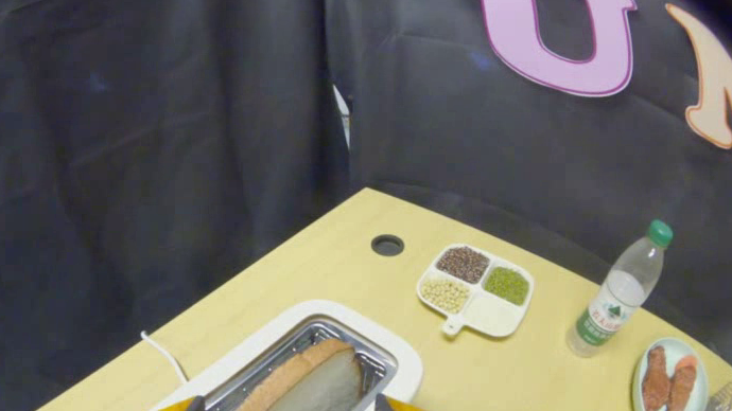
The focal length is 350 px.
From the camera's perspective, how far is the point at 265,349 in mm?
205

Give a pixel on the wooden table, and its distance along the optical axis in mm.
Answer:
[528,382], 334 mm

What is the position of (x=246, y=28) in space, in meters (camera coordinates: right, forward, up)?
(-0.196, 0.547, 0.397)

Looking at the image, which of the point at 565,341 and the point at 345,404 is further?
the point at 565,341

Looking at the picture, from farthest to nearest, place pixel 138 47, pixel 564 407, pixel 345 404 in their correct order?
pixel 138 47 > pixel 564 407 > pixel 345 404

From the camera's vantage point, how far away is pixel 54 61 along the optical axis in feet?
1.015

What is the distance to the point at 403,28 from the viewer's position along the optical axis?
1.856 ft

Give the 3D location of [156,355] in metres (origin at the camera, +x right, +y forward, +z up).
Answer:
(-0.260, 0.338, -0.209)

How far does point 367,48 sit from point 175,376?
699 millimetres

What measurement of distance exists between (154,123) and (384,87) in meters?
0.427

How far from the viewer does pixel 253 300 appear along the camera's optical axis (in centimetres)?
44.5

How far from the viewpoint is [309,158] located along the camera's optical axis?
73.3cm

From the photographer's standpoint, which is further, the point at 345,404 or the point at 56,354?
the point at 56,354

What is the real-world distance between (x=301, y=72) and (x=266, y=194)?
304 mm

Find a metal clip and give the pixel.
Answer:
(722,401)

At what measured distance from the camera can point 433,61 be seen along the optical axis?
22.59 inches

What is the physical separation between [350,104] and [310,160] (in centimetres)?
16.5

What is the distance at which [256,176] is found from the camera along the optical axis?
698 mm

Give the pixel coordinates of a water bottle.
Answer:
(619, 290)

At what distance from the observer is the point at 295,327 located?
0.739 ft
